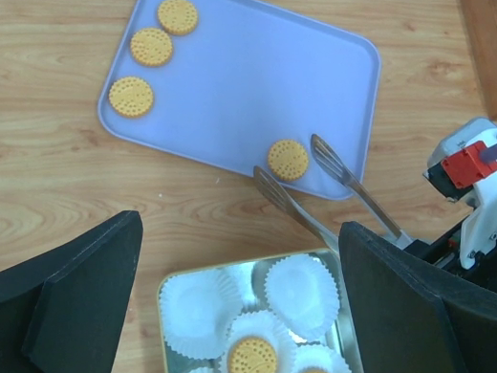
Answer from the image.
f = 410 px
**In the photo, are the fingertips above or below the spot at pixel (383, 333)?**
Above.

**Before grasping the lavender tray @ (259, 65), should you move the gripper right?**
Yes.

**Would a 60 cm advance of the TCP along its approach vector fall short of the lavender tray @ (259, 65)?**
No.

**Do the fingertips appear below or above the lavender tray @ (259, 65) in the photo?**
Below.

